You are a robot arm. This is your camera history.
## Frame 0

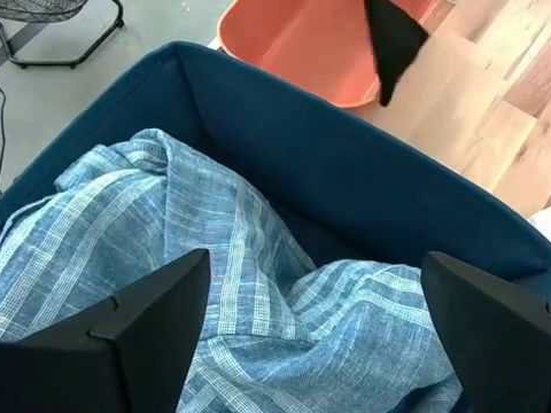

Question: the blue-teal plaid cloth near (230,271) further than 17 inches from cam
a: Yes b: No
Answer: b

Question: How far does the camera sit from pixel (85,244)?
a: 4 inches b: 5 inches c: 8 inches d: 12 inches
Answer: c

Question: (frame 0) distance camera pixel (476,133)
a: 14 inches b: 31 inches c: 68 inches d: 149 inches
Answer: a

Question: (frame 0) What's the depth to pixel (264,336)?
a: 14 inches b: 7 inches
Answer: b

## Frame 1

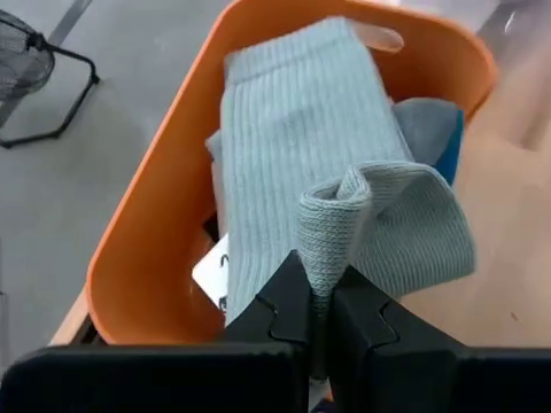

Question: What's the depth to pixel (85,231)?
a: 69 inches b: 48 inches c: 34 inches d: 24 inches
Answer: b

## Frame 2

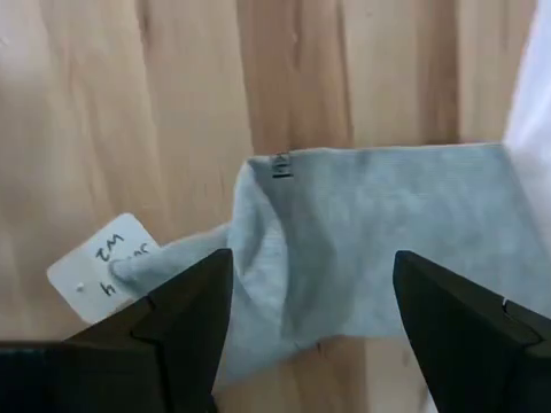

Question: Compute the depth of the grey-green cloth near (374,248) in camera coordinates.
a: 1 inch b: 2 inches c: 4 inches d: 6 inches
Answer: d

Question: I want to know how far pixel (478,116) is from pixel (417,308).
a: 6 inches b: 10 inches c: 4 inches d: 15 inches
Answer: c

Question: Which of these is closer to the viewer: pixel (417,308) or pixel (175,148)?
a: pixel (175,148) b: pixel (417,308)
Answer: b

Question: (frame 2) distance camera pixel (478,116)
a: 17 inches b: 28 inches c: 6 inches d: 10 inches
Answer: c

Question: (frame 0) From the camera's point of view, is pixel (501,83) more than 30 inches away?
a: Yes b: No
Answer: b

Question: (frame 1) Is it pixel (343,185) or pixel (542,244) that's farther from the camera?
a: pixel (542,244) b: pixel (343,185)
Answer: a

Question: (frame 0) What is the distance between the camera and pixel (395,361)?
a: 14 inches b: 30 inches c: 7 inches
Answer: c

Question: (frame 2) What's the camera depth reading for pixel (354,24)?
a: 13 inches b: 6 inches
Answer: b

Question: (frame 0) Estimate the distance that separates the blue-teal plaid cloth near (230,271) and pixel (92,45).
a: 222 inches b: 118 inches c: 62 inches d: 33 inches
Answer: c

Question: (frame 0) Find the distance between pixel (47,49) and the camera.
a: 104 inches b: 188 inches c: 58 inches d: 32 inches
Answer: c

